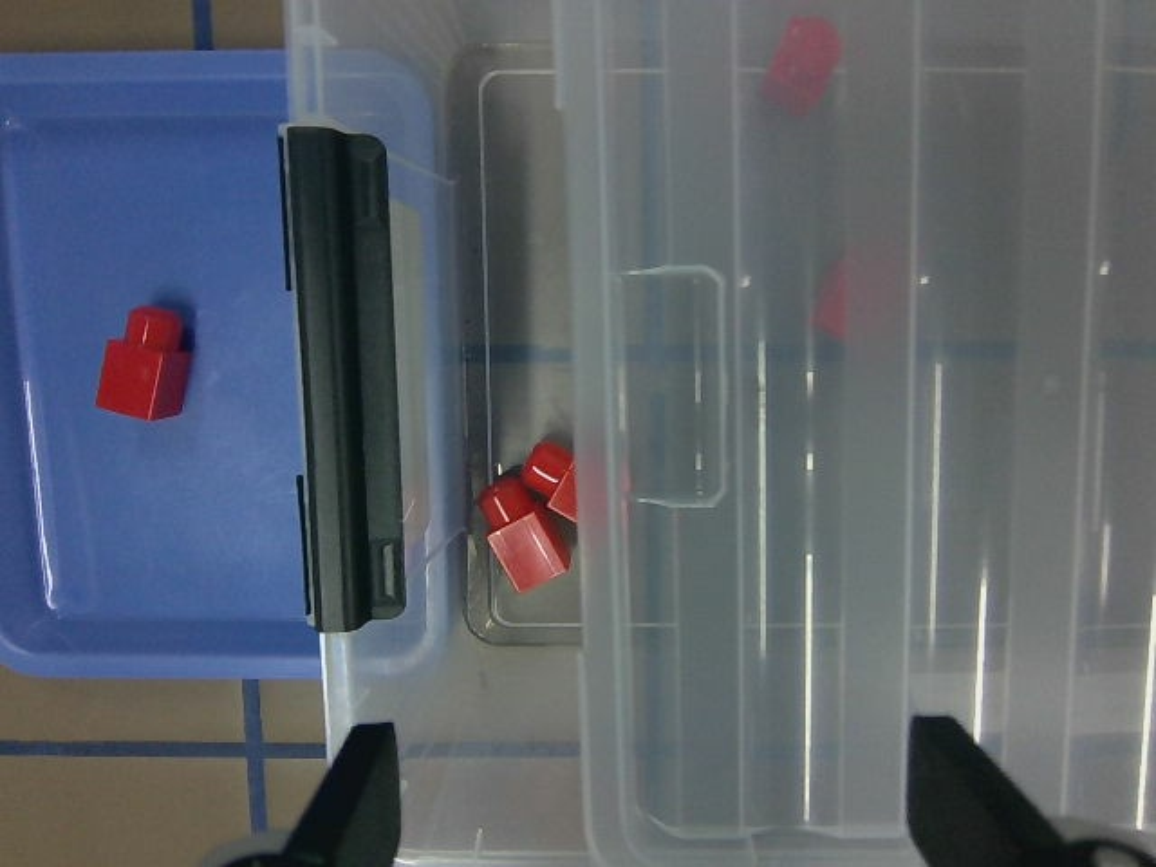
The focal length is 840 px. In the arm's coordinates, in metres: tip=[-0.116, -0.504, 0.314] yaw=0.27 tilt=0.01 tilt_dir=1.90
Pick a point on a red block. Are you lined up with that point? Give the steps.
Red block: at (145, 363)
Spot straight below the gripper: (609, 483)
Gap right in the picture: about -0.247 m
Gap up in the picture: about 0.072 m
Picture right, in the arm's axes = (cos(yaw), sin(yaw)) = (cos(0.27), sin(0.27)) = (0.964, 0.267)
Picture up, in the arm's axes = (-sin(yaw), cos(yaw)) = (-0.267, 0.964)
Move = gap right * picture right + gap up * picture up = -0.247 * (0.964, 0.267) + 0.072 * (-0.267, 0.964) = (-0.257, 0.003) m
Goal = tip + move = (-0.116, -0.504) + (-0.257, 0.003) = (-0.373, -0.501) m
Length of the move = sqrt((-0.257)^2 + 0.003^2) = 0.257 m
Lined up (within 0.02 m)? 0.257 >= 0.02, so no
